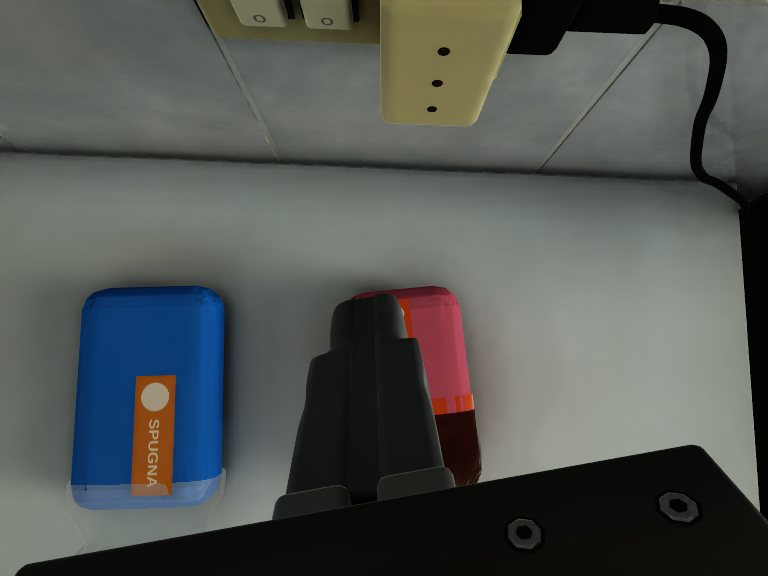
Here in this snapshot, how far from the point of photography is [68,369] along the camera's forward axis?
0.358m

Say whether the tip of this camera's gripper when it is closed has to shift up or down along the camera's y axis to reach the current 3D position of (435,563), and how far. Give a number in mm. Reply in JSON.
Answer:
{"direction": "down", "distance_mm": 17}

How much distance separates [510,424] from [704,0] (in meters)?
0.273

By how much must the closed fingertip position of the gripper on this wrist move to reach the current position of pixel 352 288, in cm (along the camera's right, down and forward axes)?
(-2.1, -1.5, 21.5)

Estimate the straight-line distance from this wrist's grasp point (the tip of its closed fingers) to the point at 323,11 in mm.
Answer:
134

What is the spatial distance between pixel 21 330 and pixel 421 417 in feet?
1.280

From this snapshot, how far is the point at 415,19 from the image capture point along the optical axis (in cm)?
14.9

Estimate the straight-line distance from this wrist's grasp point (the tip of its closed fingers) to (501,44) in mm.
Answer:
105

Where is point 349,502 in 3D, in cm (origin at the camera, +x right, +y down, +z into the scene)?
(-0.6, 3.5, 7.8)

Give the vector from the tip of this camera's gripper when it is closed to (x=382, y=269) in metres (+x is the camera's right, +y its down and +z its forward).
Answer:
(0.002, -0.029, 0.218)

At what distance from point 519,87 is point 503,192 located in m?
0.118

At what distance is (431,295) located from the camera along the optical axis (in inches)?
12.51

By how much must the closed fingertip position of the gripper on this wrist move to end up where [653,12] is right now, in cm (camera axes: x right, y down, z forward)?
(9.5, -10.9, 1.0)

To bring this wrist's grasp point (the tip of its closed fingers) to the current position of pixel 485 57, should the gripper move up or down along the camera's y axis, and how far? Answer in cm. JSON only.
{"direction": "up", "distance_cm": 9.5}

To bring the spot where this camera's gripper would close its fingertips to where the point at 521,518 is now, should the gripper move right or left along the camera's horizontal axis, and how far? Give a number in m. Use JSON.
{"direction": "right", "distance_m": 0.020}

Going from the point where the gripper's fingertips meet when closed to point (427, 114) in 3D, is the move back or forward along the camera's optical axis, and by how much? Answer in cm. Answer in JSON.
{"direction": "forward", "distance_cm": 5.3}

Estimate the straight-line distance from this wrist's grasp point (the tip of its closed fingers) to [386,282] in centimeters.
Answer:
21.7

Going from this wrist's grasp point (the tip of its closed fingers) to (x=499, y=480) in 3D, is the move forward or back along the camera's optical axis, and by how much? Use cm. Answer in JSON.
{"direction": "back", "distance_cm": 8.9}

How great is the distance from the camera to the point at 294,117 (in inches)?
12.39

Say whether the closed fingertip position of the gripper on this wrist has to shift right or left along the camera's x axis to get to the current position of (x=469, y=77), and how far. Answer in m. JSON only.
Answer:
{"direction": "right", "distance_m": 0.035}
